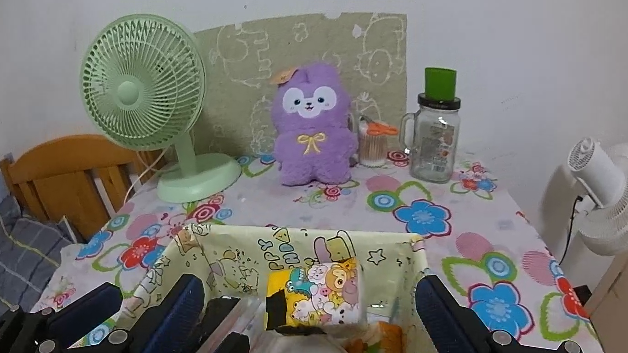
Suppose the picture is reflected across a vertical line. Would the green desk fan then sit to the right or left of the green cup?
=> Right
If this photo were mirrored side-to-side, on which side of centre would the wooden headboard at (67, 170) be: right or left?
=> Right
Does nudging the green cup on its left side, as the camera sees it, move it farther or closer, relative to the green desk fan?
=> Farther
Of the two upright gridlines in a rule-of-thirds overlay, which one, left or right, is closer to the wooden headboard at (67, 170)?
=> Left
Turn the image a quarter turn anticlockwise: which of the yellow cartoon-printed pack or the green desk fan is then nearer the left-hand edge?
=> The green desk fan
